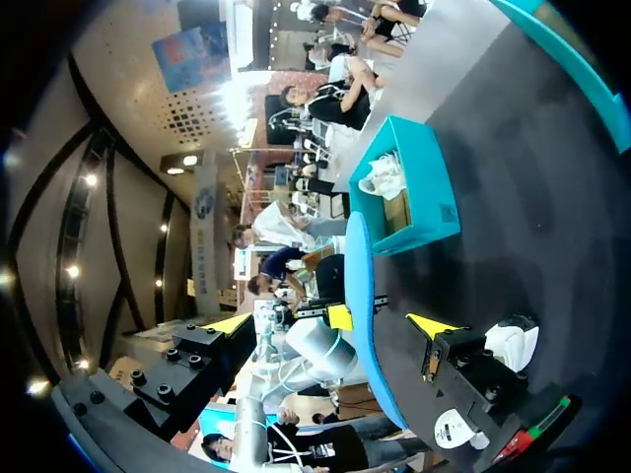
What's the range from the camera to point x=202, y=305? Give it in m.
Somewhere near 5.943m.
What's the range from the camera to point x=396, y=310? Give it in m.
Somewhere near 0.676m.
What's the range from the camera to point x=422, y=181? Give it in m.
Somewhere near 0.400m.
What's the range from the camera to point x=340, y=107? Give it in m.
Somewhere near 1.448m.
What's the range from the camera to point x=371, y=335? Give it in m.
Somewhere near 0.166m.
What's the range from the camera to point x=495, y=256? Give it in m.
Somewhere near 0.305m.
